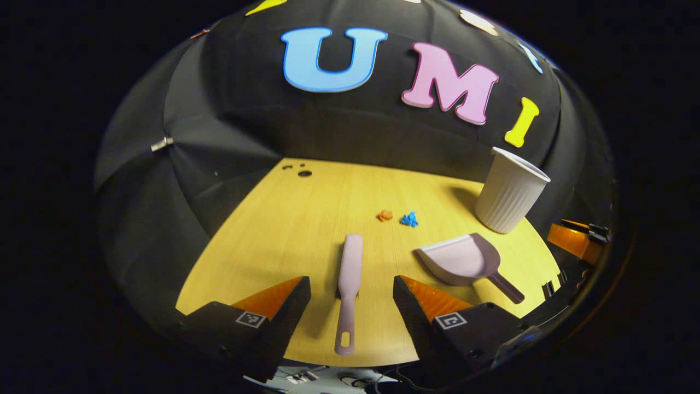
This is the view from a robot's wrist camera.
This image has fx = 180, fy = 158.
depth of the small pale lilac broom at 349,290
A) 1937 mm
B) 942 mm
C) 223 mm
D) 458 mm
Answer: C
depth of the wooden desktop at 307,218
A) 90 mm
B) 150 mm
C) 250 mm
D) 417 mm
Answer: D
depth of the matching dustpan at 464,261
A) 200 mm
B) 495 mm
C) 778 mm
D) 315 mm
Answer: D
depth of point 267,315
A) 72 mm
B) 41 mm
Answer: A
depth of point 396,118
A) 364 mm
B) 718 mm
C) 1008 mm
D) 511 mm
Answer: D
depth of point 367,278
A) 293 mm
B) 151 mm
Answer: A
